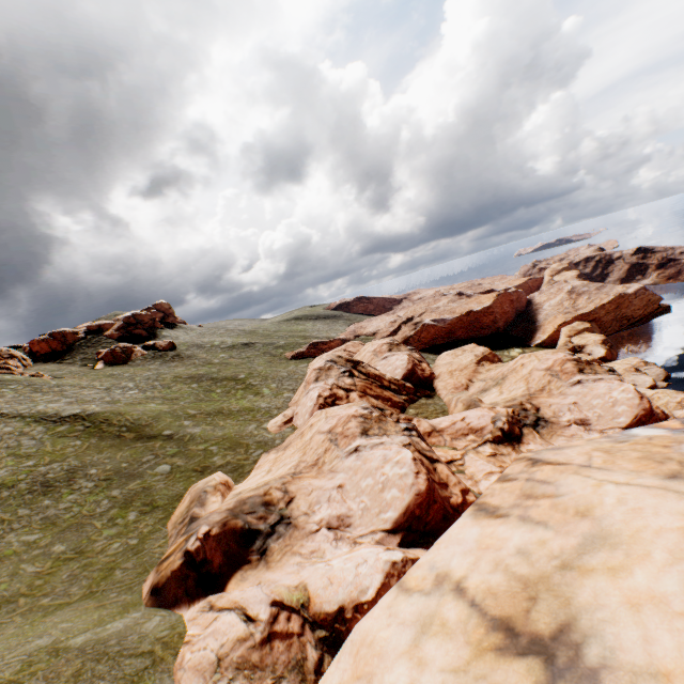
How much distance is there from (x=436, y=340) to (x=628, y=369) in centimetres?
3254

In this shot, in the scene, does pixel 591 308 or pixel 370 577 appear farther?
pixel 591 308

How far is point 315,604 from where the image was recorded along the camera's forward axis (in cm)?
1499

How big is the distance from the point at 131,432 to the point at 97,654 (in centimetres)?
2521

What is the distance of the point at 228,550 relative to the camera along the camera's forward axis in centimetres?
1859

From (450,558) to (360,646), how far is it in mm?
1151

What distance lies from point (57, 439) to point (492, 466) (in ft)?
130

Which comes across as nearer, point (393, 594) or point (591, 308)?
point (393, 594)

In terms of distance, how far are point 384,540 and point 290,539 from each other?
5325 mm

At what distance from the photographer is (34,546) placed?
20656mm

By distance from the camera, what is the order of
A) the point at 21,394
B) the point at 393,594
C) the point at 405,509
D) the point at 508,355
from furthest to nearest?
the point at 508,355 → the point at 21,394 → the point at 405,509 → the point at 393,594

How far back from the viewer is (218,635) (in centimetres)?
1366

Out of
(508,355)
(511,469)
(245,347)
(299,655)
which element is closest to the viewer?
(511,469)

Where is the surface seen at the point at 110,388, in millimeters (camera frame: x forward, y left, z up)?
(49500, 33490, -6729)

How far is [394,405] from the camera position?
1619 inches

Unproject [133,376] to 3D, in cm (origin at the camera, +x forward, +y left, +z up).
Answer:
(5550, 3391, -564)

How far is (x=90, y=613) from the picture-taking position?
1555 centimetres

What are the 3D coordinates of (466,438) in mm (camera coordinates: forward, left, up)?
(33625, -12242, -9510)

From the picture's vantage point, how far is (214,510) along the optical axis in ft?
70.0

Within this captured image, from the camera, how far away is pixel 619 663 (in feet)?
6.08

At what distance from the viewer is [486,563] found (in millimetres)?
3105

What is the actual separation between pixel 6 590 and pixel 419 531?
839 inches

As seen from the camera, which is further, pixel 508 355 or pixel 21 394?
pixel 508 355
